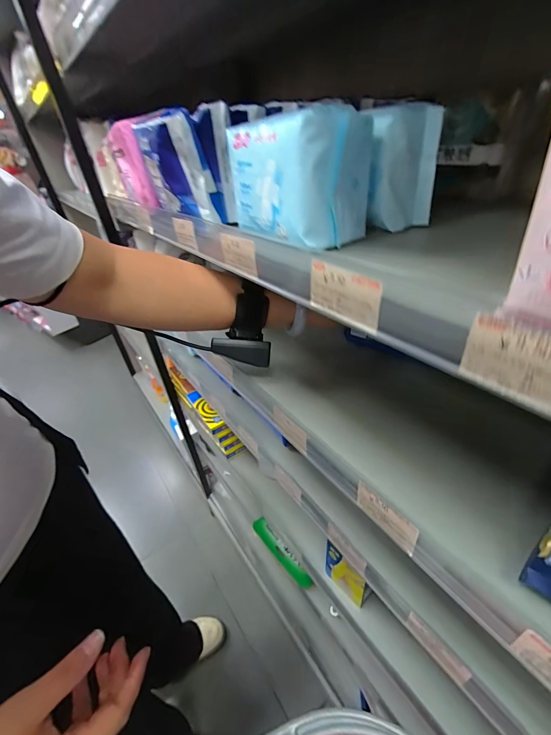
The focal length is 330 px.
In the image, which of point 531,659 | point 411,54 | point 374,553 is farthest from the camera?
point 411,54

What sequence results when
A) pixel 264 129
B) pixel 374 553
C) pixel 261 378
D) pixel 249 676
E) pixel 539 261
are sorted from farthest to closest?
pixel 249 676 → pixel 261 378 → pixel 374 553 → pixel 264 129 → pixel 539 261

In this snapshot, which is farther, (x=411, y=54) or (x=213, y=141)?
(x=411, y=54)

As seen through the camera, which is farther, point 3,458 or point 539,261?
point 3,458

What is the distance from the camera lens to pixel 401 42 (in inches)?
19.21

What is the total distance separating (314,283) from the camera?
0.690ft

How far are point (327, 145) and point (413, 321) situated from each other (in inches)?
5.25

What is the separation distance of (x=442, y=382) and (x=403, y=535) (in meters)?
0.196

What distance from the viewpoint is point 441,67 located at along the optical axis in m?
0.562

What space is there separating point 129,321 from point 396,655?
0.519 meters

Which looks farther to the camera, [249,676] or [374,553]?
[249,676]

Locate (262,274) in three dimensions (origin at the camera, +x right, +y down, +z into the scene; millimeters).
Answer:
(-10, -73, 258)

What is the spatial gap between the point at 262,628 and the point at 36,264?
40.63 inches

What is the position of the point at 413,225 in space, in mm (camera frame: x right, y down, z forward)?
(125, -128, 295)

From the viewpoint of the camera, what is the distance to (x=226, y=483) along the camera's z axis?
2.841ft

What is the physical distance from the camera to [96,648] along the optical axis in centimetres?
24.9

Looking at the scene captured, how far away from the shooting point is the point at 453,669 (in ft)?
0.914

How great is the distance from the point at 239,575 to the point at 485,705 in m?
0.884

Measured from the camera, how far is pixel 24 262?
0.248 meters

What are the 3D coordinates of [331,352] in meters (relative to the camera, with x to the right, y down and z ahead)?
(0.078, -0.021, 0.455)

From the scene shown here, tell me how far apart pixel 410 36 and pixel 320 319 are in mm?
459

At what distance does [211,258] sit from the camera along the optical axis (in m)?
0.326

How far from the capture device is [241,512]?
993 mm
